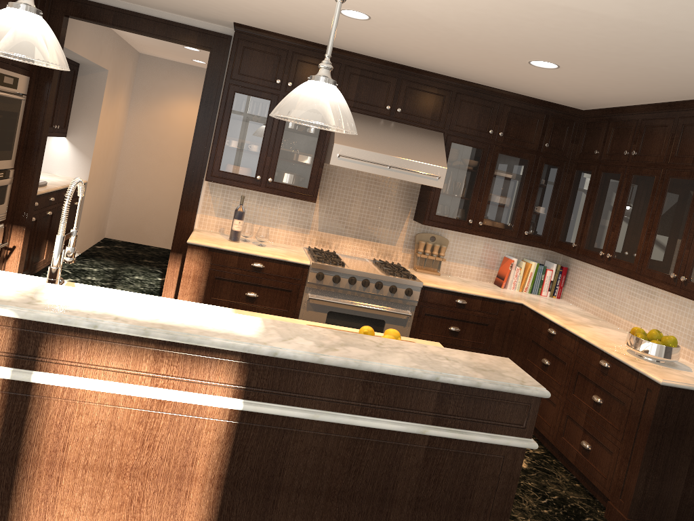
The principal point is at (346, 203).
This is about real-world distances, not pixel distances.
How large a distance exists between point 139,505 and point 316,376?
26.4 inches

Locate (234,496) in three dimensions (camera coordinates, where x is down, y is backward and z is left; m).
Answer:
(0.94, -1.92, 0.36)

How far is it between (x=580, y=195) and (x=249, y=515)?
3.98m

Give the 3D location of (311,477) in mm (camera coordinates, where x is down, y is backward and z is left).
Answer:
(892, -1955, 116)

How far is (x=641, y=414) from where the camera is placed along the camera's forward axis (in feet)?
11.2

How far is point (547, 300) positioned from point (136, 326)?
4.19 m

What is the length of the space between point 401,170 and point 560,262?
6.65ft

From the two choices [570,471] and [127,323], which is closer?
[127,323]

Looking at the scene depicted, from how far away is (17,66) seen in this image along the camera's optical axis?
429 cm

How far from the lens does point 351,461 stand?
6.47 feet

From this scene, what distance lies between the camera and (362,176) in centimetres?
525

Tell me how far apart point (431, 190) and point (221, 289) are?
190 cm

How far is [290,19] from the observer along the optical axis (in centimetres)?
412

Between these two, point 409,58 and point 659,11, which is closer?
point 659,11

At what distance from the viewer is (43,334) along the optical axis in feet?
5.79

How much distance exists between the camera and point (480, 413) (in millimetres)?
2033

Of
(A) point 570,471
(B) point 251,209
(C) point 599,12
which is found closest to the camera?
(C) point 599,12

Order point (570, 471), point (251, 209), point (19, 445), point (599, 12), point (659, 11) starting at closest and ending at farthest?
1. point (19, 445)
2. point (659, 11)
3. point (599, 12)
4. point (570, 471)
5. point (251, 209)

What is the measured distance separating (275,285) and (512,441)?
2806 millimetres

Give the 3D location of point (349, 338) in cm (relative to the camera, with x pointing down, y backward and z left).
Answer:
(48, -215, -1)

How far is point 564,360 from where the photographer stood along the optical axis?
167 inches

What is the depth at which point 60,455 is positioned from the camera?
1814 millimetres

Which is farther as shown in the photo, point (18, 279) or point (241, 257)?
point (241, 257)
